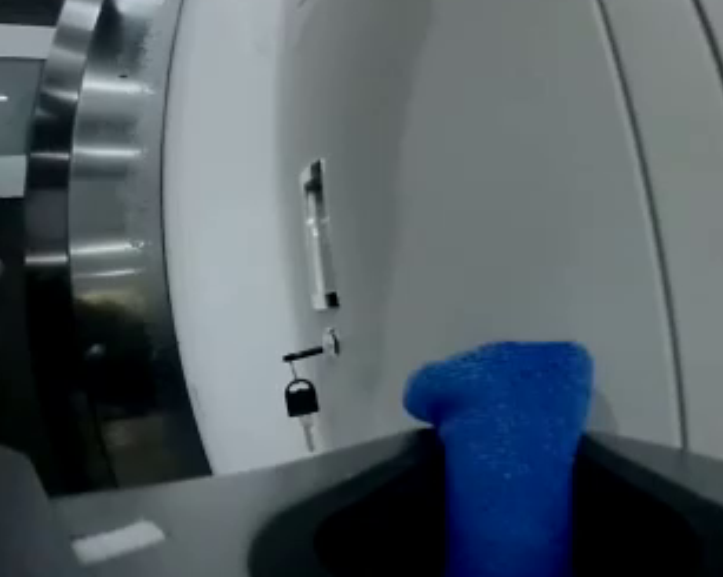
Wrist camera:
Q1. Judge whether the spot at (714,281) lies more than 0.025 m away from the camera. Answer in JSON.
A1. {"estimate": true}

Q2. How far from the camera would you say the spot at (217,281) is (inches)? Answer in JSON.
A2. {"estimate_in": 13.5}

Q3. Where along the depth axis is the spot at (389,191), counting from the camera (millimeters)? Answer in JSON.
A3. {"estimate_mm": 191}

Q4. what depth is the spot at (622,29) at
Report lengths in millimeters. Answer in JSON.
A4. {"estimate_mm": 71}

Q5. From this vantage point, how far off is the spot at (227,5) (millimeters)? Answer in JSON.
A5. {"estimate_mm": 350}

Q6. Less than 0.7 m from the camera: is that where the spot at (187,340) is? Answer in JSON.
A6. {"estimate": true}

